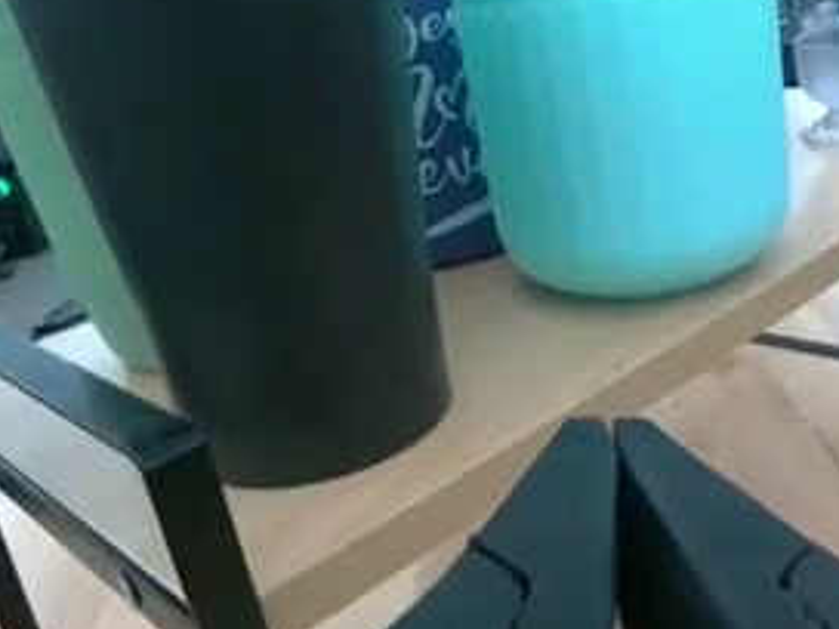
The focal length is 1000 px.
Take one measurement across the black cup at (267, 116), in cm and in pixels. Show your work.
True size ~ 6.3 cm
Endpoints: (73, 151), (404, 92)
Apparent size = sqrt((404 - 73)**2 + (151 - 92)**2) = 336 px
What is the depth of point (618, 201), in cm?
25.0
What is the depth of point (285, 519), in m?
0.19
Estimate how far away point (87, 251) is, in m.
0.25
